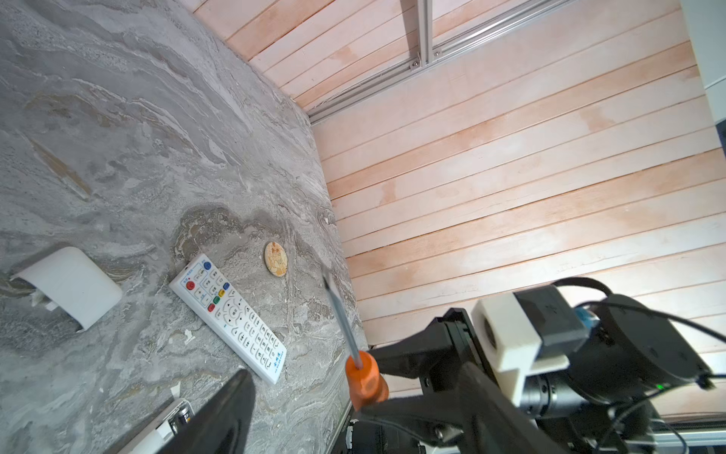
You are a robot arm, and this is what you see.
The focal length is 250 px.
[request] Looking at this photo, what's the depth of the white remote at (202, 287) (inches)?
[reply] 11in
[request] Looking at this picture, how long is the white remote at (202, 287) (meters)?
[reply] 0.18m
